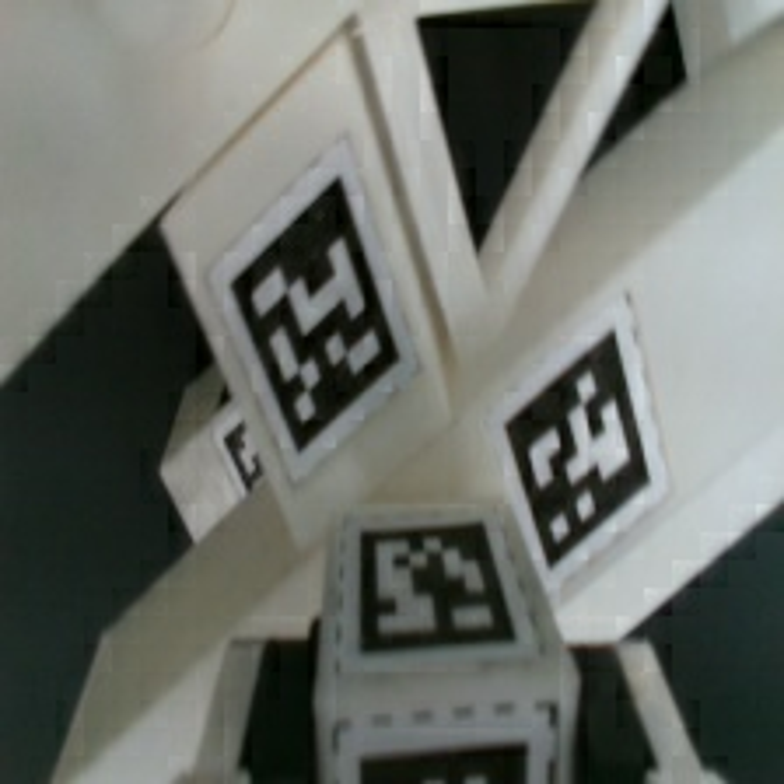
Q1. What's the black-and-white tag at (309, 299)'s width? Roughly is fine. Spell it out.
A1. one inch

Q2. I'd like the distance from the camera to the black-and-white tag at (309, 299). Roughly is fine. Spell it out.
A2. four inches

